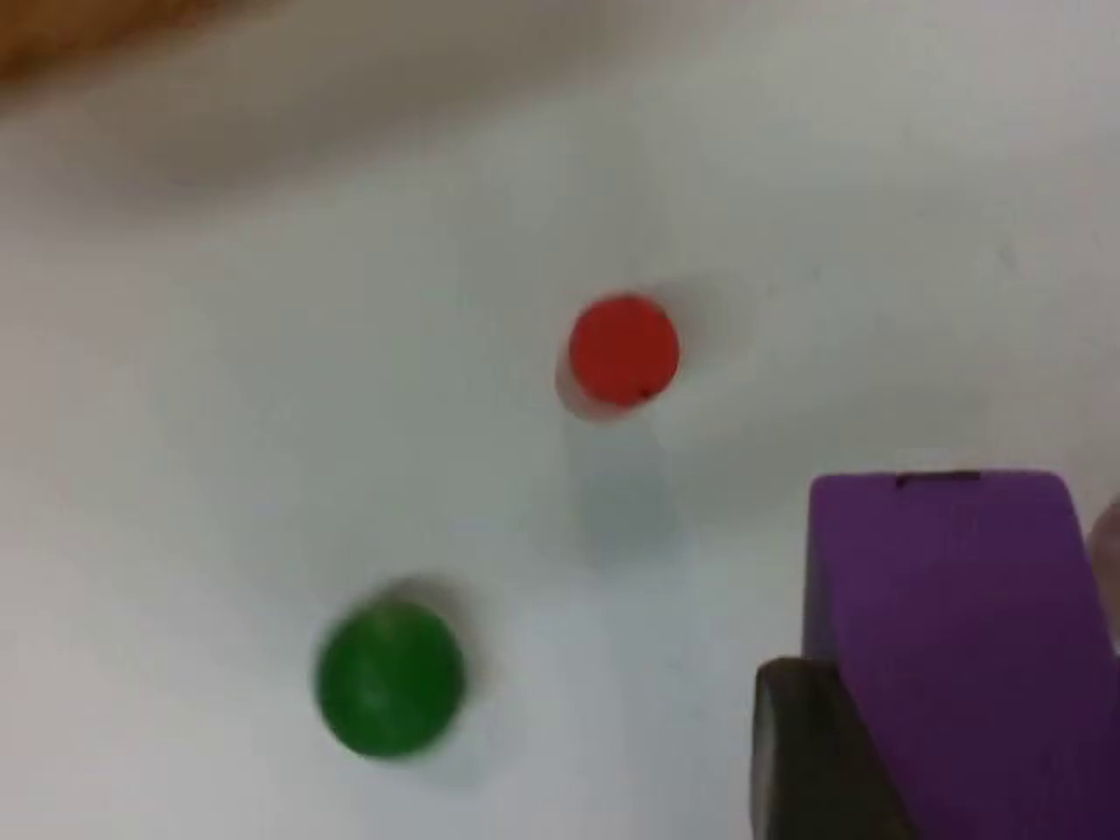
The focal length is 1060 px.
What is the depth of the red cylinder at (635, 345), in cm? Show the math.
Physical span ≈ 3.0 cm
Opposite edges: (569, 368), (677, 332)
Span in the image = √((677 - 569)² + (368 - 332)²) = 114 px
Distance from the camera = focal length · physical span / span in the image = 1060 · 3.0 / 114 = 27.9 cm
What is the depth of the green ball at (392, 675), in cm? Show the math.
Physical span ≈ 4.4 cm
Opposite edges: (334, 735), (446, 622)
Span in the image = √((446 - 334)² + (735 - 622)²) = 159 px
Distance from the camera = focal length · physical span / span in the image = 1060 · 4.4 / 159 = 29.3 cm
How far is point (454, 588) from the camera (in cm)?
33.3
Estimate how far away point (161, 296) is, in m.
0.33
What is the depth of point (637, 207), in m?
0.34
